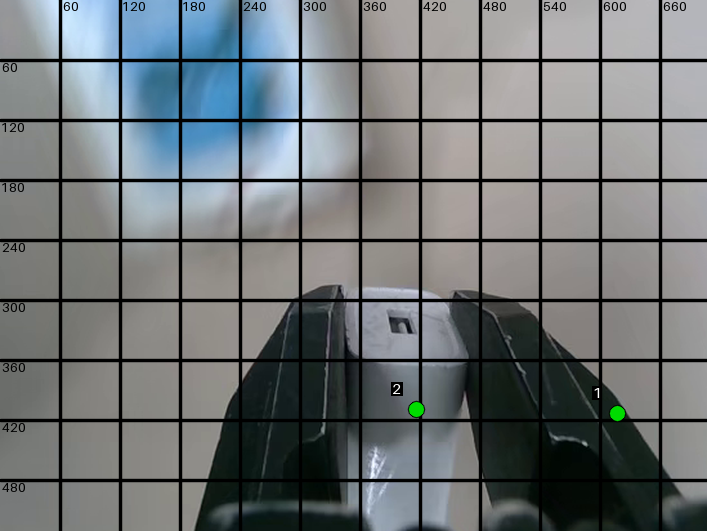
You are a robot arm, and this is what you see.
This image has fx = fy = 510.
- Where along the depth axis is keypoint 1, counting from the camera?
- 6.7 cm.
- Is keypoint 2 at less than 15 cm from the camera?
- Yes.
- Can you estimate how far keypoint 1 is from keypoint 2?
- 3.2 cm.
